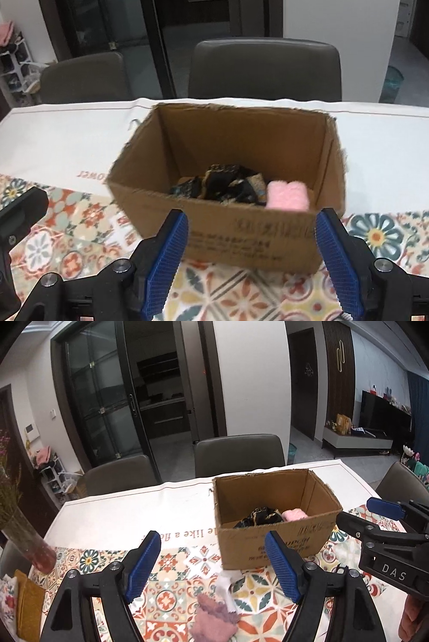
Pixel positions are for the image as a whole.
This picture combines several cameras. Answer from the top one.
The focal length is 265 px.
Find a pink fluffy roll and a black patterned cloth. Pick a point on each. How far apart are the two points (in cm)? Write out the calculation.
Pink fluffy roll: at (287, 195), depth ≈ 33.2 cm
Black patterned cloth: at (221, 186), depth ≈ 34.2 cm
Offset in the image plane ≈ 8.6 cm
Depth offset = 34.2 - 33.2 = 1.0 cm
Distance = √(offset in the image plane² + depth offset²) = √(8.6² + 1.0²) = 8.7 cm
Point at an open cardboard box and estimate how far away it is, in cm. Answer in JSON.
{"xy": [268, 234], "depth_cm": 23.7}
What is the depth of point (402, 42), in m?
2.80
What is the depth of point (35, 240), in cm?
33.7
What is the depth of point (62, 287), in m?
0.06
